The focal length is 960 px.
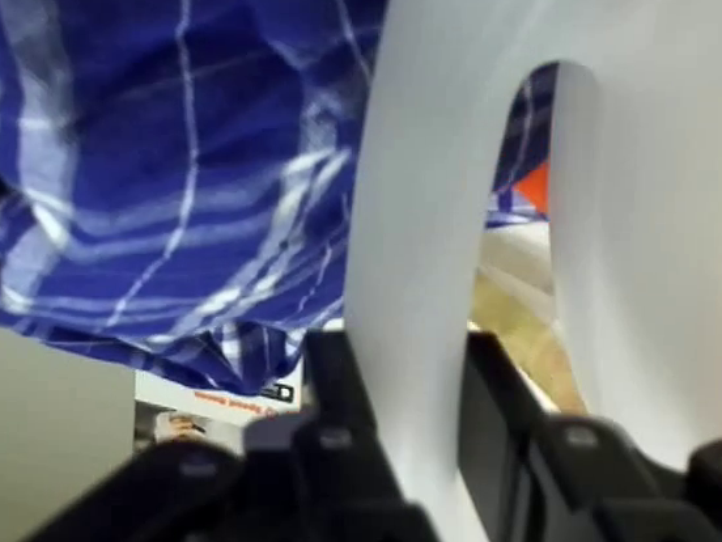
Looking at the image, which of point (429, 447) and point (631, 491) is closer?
point (631, 491)

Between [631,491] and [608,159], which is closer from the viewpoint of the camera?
[631,491]

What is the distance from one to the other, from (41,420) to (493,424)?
939 millimetres

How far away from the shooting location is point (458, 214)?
0.158 metres

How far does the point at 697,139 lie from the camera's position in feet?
0.607

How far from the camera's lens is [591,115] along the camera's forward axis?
18.5 cm

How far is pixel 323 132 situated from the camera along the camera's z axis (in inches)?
6.79

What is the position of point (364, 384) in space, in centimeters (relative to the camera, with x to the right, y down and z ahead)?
(0.0, 1.9, 16.1)

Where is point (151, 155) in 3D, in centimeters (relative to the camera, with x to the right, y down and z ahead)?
(-3.6, -2.0, 16.3)

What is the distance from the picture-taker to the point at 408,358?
6.30 inches

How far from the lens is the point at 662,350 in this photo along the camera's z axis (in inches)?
7.71

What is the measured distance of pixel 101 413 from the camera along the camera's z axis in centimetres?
98.0

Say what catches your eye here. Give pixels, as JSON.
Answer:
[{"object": "plaid shirt", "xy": [111, 76]}]

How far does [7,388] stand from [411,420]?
3.042 ft

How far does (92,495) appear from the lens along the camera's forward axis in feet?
0.360

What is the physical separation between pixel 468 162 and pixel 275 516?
0.066 meters

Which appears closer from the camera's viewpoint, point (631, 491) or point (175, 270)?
point (631, 491)
